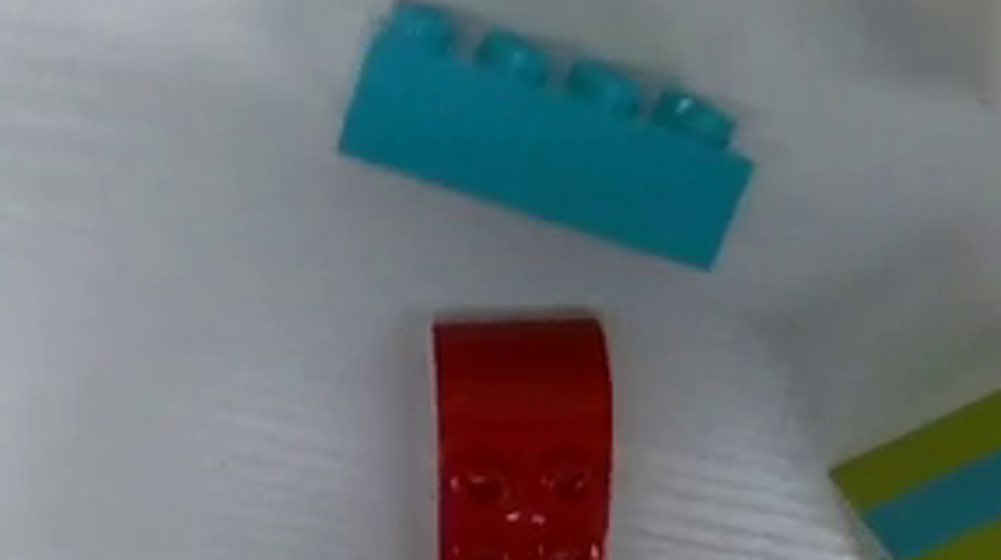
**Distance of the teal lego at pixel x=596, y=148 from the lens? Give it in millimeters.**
212 mm.

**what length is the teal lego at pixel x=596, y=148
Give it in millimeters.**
62 mm.

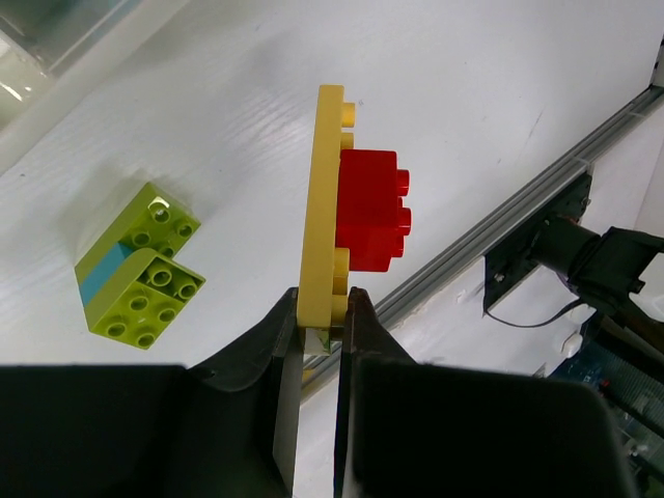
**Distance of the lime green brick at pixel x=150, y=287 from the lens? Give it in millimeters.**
189 mm.

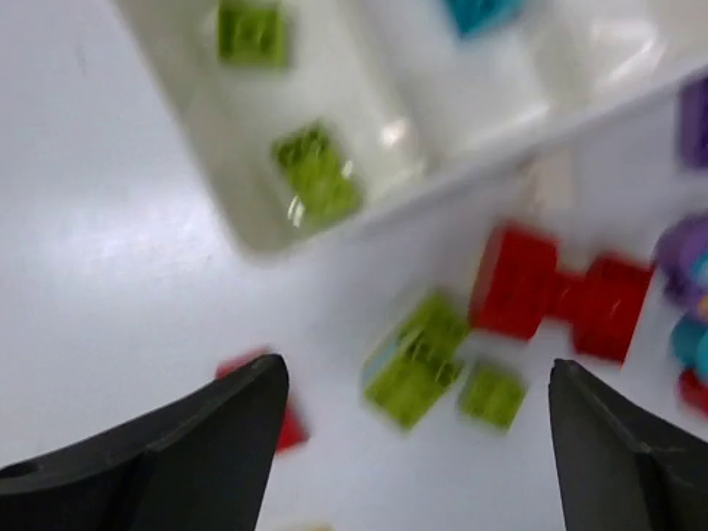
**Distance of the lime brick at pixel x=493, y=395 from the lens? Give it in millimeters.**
339 mm.

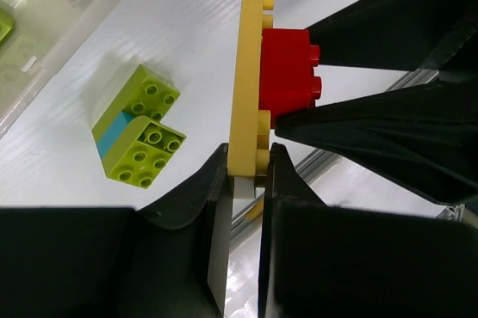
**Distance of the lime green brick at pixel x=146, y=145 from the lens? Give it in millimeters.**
216 mm.

